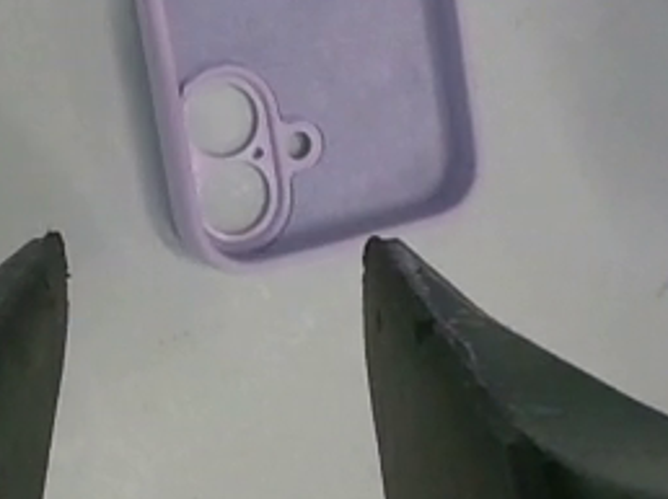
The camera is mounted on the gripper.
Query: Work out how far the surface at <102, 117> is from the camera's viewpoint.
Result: 20.8 cm
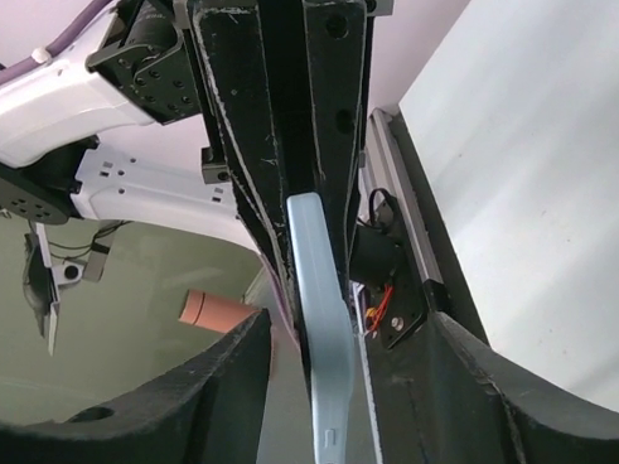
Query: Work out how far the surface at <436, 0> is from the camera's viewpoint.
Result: 66.0 cm
